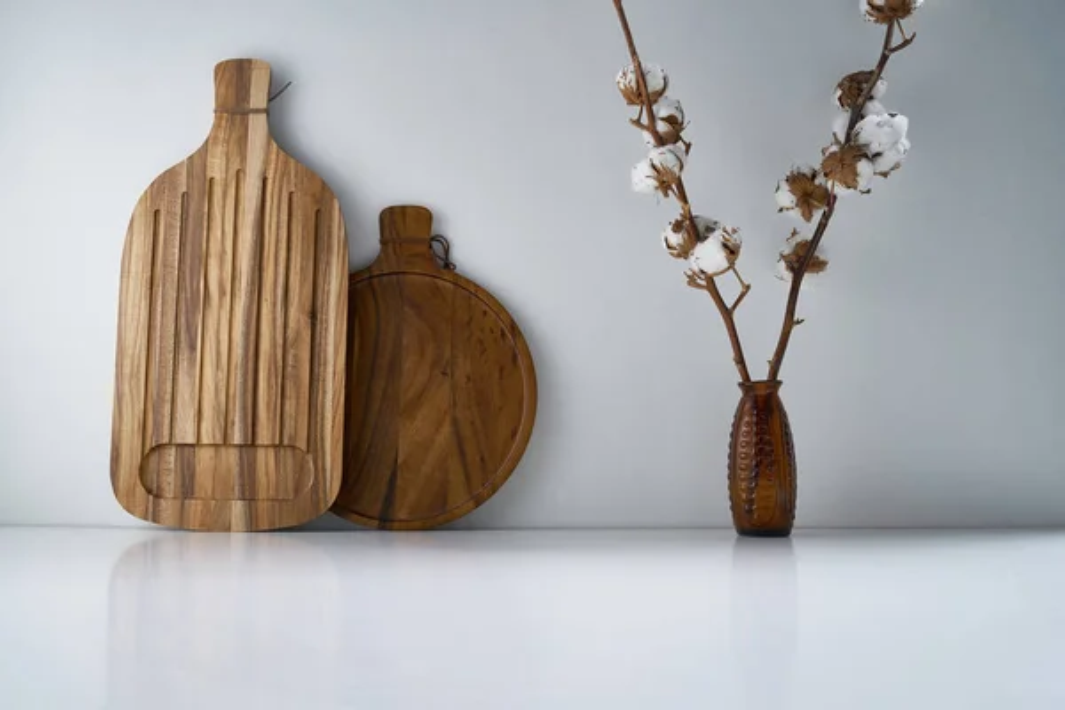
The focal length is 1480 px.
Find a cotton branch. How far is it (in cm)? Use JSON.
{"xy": [833, 199], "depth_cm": 141.9}
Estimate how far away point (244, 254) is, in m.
1.445
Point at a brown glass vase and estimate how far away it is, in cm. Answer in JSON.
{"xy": [762, 464], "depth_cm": 138.3}
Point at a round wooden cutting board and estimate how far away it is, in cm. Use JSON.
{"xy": [428, 387], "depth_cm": 146.0}
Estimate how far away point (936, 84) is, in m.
1.555
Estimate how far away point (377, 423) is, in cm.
145.1
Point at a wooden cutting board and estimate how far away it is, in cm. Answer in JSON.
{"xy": [233, 332], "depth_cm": 143.4}
